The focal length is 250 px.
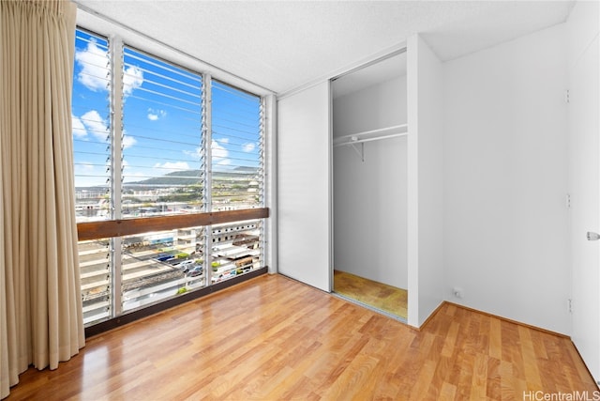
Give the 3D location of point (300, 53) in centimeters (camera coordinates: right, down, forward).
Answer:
(0, -142, 244)

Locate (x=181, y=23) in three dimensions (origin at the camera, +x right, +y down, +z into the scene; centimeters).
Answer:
(-95, -141, 202)

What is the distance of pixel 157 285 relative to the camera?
7.98 feet

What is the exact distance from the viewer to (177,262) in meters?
2.58

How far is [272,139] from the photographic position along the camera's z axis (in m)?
3.43

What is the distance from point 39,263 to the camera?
160cm

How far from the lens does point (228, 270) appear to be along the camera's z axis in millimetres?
3006

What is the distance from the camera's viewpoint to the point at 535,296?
2107 mm

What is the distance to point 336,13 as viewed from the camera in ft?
6.20

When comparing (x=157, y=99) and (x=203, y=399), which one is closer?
(x=203, y=399)

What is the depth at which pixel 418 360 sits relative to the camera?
1729 mm

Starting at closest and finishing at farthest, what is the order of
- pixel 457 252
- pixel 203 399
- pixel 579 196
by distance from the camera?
pixel 203 399 < pixel 579 196 < pixel 457 252

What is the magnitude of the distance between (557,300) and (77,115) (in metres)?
4.07

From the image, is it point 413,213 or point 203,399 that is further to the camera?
point 413,213

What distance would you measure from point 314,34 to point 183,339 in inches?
107

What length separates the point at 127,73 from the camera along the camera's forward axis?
226 cm

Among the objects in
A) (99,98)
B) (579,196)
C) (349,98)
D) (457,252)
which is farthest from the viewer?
(349,98)

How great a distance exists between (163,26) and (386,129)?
7.17 ft

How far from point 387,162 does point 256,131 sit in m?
1.74

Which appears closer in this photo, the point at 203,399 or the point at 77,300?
the point at 203,399

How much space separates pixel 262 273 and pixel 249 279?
0.21m

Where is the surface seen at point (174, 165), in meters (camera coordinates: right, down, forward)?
(-1.26, -0.35, 2.54)

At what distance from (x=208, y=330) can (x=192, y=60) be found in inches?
100
